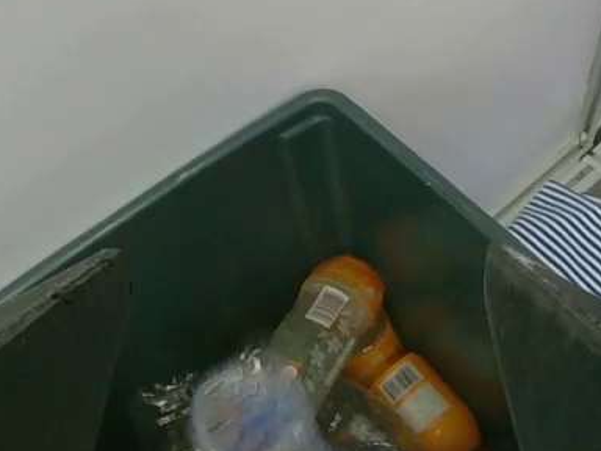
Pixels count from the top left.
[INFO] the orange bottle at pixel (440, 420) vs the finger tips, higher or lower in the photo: lower
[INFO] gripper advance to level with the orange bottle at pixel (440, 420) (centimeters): 8.4
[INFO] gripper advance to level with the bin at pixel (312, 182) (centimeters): 21.0
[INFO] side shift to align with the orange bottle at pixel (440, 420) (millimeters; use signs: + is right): +107
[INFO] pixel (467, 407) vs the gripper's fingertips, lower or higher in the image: lower
